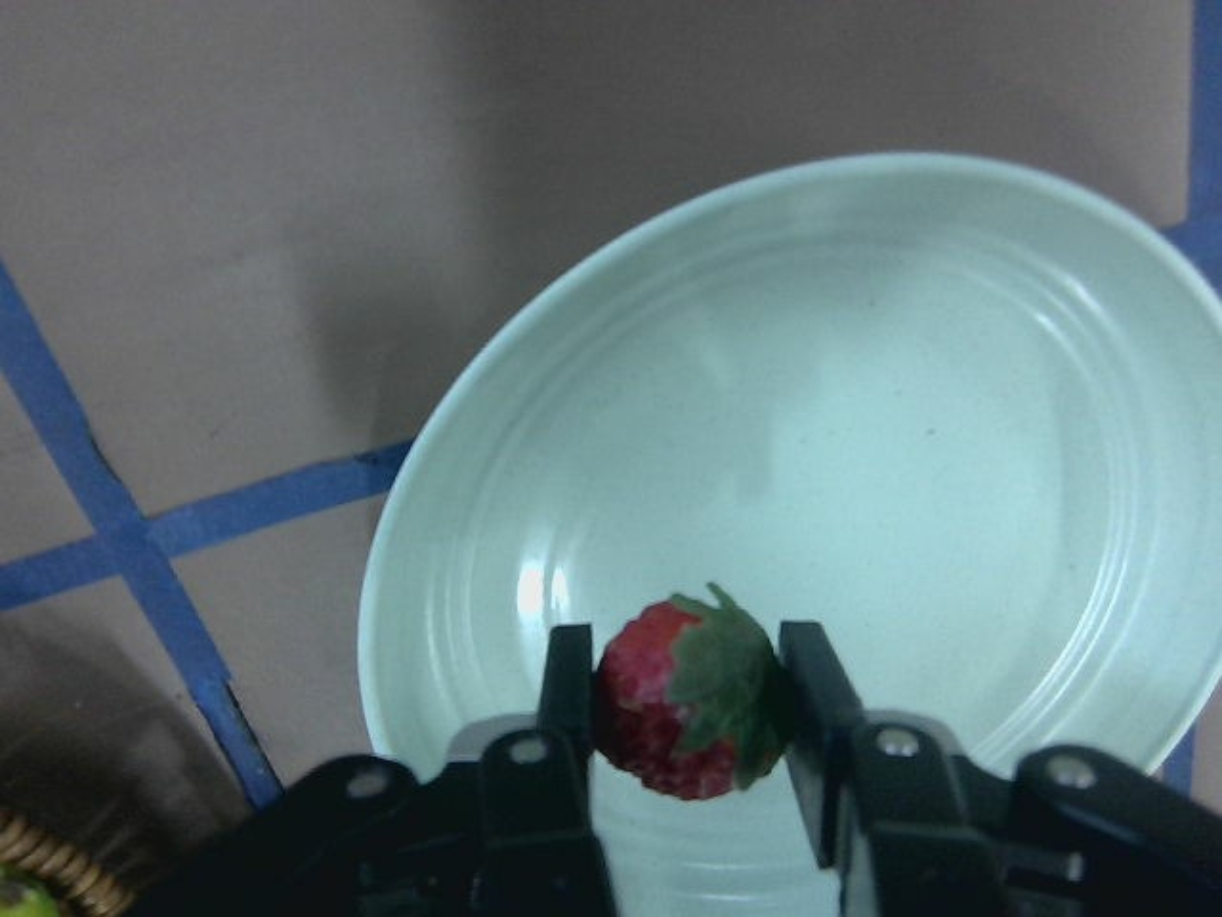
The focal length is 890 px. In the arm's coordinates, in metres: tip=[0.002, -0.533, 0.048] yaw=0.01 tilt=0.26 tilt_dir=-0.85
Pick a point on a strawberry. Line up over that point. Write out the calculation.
Strawberry: at (694, 715)
Going straight down, the gripper lands at: (690, 672)
Offset right in the picture ≈ -0.005 m
Offset up in the picture ≈ 0.010 m (as if seen from straight overhead; perspective puts the point's pixel below the landing spot)
Picture right, in the arm's axes = (cos(yaw), sin(yaw)) = (cos(0.01), sin(0.01)) = (1.000, 0.010)
Picture up, in the arm's axes = (-sin(yaw), cos(yaw)) = (-0.010, 1.000)
Move = offset right · picture right + offset up · picture up = -0.005 · (1.000, 0.010) + 0.010 · (-0.010, 1.000) = (-0.005, 0.010) m
New position = tip + move = (0.002, -0.533) + (-0.005, 0.010) = (-0.003, -0.523) m
Distance to move = √((-0.005)² + 0.010²) = 0.011 m
Already lined up (within 0.02 m)? 0.011 < 0.02, so yes
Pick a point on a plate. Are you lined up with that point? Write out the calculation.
Plate: at (892, 396)
Going straight down, the gripper lands at: (690, 672)
Offset right in the picture ≈ 0.051 m
Offset up in the picture ≈ 0.034 m
Picture right, in the arm's axes = (cos(yaw), sin(yaw)) = (cos(0.01), sin(0.01)) = (1.000, 0.010)
Picture up, in the arm's axes = (-sin(yaw), cos(yaw)) = (-0.010, 1.000)
Move = offset right · picture right + offset up · picture up = 0.051 · (1.000, 0.010) + 0.034 · (-0.010, 1.000) = (0.051, 0.035) m
New position = tip + move = (0.002, -0.533) + (0.051, 0.035) = (0.053, -0.498) m
Distance to move = √(0.051² + 0.035²) = 0.062 m
Lined up (within 0.02 m)? 0.062 ≥ 0.02, so no
